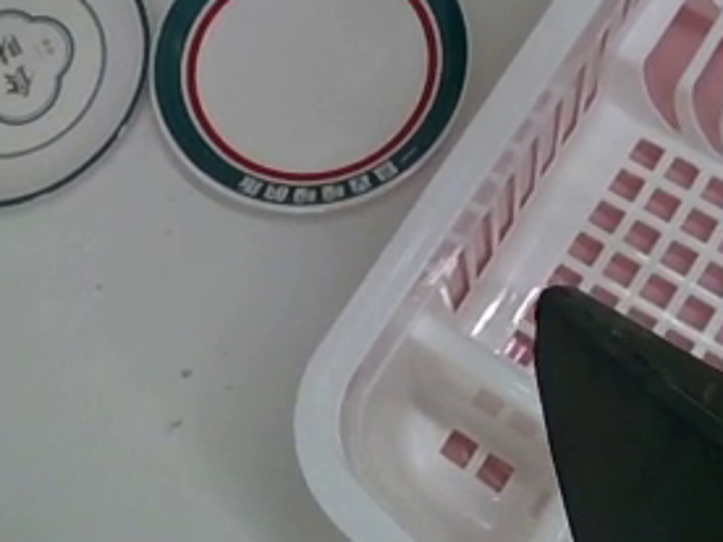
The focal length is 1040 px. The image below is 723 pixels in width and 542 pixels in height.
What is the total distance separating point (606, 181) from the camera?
0.536m

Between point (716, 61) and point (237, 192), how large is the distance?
24.9cm

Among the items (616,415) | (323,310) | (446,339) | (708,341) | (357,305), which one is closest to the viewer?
(616,415)

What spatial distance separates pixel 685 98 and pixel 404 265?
0.193m

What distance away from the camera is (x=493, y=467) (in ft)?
1.670

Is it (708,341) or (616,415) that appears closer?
(616,415)

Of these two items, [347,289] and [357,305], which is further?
[347,289]

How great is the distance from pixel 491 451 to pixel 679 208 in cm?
15.4

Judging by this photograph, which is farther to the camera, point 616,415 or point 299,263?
point 299,263

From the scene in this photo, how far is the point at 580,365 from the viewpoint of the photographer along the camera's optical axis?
5.15 inches

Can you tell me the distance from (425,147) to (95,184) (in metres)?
0.187

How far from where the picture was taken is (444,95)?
561 mm

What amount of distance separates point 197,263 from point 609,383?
17.92 inches

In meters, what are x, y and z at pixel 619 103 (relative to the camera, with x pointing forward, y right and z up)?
(0.535, 0.131, 0.086)

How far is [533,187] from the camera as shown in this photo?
515mm

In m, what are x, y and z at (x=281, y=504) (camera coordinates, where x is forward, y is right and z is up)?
(0.528, -0.041, -0.116)

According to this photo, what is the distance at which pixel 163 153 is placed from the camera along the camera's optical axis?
1.892 feet

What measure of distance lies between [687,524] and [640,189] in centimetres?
45.2

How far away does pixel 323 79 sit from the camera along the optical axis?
0.575 m

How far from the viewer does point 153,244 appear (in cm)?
56.5

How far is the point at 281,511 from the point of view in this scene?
527 millimetres

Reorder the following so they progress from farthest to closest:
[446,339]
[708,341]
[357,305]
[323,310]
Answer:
[323,310] → [708,341] → [446,339] → [357,305]

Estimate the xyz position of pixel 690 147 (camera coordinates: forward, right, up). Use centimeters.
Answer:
(53.5, 16.5, 6.3)
